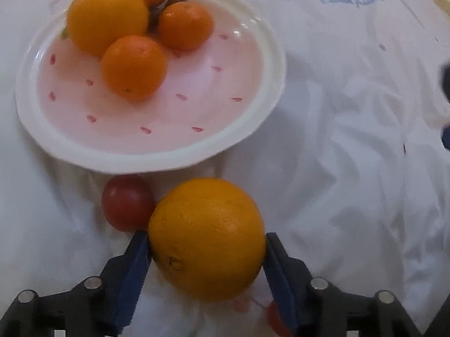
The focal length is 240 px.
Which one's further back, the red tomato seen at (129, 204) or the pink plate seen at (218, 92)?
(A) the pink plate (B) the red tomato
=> (A)
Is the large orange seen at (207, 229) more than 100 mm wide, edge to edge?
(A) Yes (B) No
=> (B)
